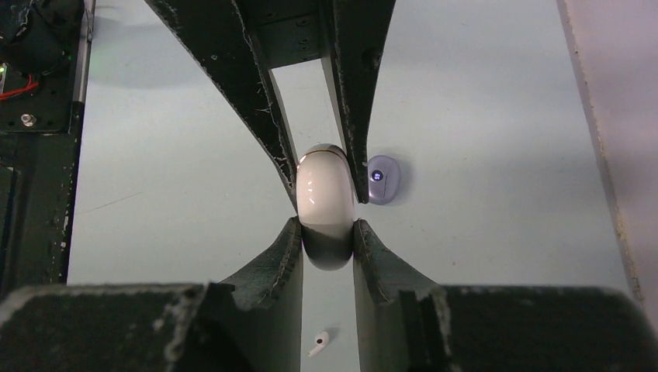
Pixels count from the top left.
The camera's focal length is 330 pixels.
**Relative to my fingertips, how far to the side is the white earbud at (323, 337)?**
left 9mm

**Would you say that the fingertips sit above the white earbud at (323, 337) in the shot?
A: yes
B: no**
A

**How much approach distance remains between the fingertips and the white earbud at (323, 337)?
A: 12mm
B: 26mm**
B

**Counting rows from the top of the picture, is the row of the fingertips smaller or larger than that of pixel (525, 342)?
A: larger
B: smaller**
B

